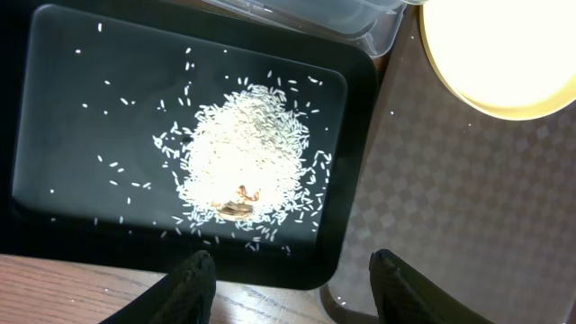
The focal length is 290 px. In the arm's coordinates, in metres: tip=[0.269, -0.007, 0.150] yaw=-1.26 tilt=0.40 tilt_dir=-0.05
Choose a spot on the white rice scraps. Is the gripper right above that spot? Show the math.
White rice scraps: at (243, 166)
Where the gripper would land: (262, 186)
Gap right in the image: about -0.016 m
Gap up in the image: about 0.017 m
Image right, in the arm's axes = (cos(yaw), sin(yaw)) = (cos(-1.26), sin(-1.26)) = (0.306, -0.952)
Image up, in the arm's axes = (-sin(yaw), cos(yaw)) = (0.952, 0.306)
Move = gap right * image right + gap up * image up = -0.016 * (0.306, -0.952) + 0.017 * (0.952, 0.306) = (0.011, 0.020) m
Target = tip + move = (0.269, -0.007) + (0.011, 0.020) = (0.280, 0.013) m
Length of the move = sqrt(0.011^2 + 0.020^2) = 0.023 m
Lined up (within 0.02 m)? 0.023 >= 0.02, so no
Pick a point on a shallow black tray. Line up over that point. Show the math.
Shallow black tray: at (81, 135)
Where the gripper would land: (262, 186)
Gap right in the image: about -0.141 m
Gap up in the image: about 0.041 m
Image right, in the arm's axes = (cos(yaw), sin(yaw)) = (cos(-1.26), sin(-1.26)) = (0.306, -0.952)
Image up, in the arm's axes = (-sin(yaw), cos(yaw)) = (0.952, 0.306)
Move = gap right * image right + gap up * image up = -0.141 * (0.306, -0.952) + 0.041 * (0.952, 0.306) = (-0.004, 0.147) m
Target = tip + move = (0.269, -0.007) + (-0.004, 0.147) = (0.265, 0.140) m
Length of the move = sqrt((-0.004)^2 + 0.147^2) = 0.147 m
Lined up before moving (within 0.02 m)? 0.147 >= 0.02, so no
